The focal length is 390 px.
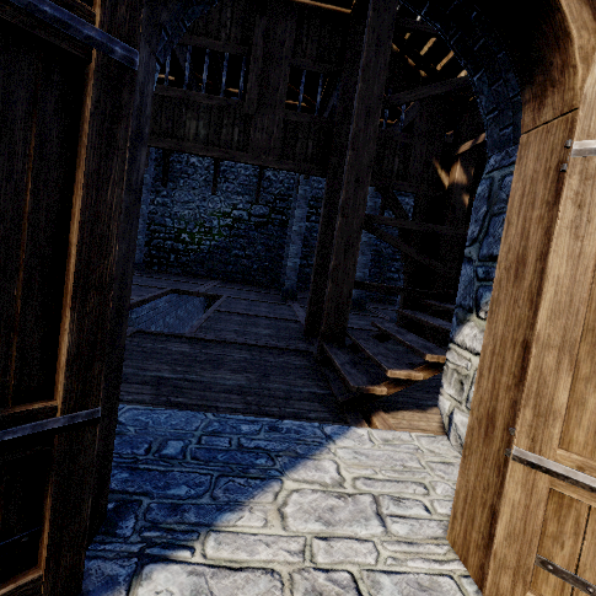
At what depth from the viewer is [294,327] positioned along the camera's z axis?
8302 mm

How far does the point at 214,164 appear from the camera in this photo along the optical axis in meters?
17.6

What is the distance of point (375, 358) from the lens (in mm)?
4094

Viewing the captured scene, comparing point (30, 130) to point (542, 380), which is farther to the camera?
point (542, 380)

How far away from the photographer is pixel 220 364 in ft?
16.1

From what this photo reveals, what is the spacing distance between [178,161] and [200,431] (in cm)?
1769

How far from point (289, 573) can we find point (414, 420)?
96.3 inches

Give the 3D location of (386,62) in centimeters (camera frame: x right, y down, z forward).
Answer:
(118, -313, 514)

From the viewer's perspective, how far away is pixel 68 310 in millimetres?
1205

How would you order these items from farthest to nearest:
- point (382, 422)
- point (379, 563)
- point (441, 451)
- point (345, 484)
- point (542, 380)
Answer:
point (382, 422)
point (441, 451)
point (345, 484)
point (379, 563)
point (542, 380)

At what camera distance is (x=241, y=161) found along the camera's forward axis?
713cm

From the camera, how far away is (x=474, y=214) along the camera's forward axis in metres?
3.39

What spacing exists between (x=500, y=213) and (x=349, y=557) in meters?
2.57

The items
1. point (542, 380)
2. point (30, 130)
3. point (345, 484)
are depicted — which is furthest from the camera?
point (345, 484)

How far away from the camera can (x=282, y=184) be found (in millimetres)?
18833

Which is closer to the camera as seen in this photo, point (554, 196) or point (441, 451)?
point (554, 196)

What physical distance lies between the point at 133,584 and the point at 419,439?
244cm

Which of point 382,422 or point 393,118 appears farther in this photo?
point 393,118

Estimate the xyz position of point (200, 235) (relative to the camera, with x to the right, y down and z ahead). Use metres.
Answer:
(-4.57, -2.99, 18.77)

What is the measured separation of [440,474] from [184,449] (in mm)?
1793

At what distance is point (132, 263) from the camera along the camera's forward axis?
172cm

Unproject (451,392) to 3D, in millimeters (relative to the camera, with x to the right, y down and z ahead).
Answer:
(1339, 819, 3380)

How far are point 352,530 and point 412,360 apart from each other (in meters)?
4.73
